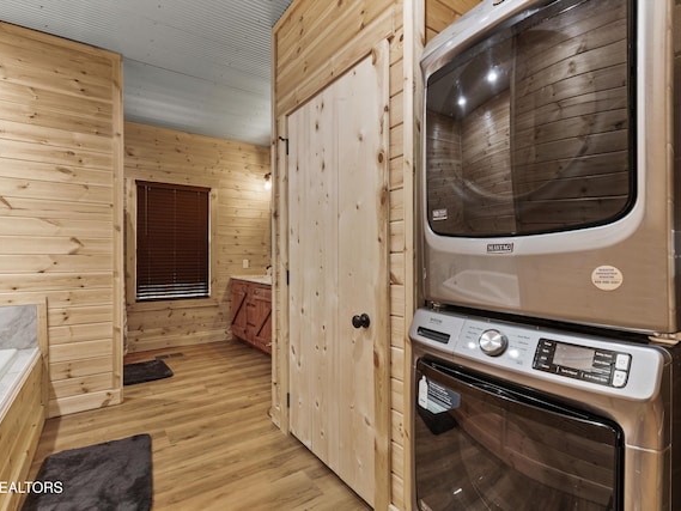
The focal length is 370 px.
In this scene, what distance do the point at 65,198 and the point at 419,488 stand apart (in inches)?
120

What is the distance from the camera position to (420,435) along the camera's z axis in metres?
1.24

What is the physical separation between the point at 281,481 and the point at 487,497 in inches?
50.8

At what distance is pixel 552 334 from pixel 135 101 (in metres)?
4.37

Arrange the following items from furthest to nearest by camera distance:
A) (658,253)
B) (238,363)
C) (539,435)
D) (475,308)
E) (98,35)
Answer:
1. (238,363)
2. (98,35)
3. (475,308)
4. (539,435)
5. (658,253)

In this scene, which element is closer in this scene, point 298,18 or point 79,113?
point 298,18

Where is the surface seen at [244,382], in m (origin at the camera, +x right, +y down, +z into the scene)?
(-0.89, 1.17, 3.44)

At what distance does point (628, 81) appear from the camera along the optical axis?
0.76 m

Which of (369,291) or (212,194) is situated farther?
(212,194)

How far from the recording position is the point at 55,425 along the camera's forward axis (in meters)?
2.59

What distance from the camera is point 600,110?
2.65 ft

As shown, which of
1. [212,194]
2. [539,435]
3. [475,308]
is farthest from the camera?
[212,194]

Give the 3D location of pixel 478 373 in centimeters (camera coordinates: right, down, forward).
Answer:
(38, 32, 102)

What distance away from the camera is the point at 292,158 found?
2.35 metres

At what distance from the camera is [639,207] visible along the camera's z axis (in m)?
0.75

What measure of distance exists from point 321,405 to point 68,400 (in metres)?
2.07

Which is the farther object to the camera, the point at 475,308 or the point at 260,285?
the point at 260,285

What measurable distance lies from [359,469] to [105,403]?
223cm

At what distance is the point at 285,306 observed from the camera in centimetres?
247

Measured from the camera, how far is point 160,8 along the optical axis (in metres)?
2.45

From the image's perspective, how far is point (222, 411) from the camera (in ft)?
9.22

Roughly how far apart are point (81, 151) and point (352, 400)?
2727mm

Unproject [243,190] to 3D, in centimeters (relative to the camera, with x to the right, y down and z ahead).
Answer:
(-136, -91, 521)
